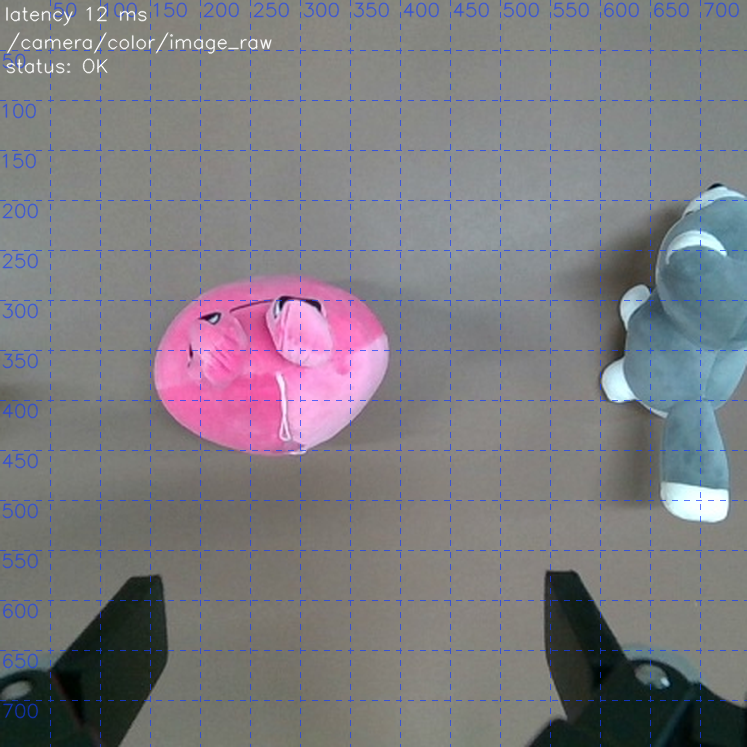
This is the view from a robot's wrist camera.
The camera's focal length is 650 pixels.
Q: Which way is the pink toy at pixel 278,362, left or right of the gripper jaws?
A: Hmm, left.
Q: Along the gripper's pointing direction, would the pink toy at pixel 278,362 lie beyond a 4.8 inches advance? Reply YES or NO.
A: YES
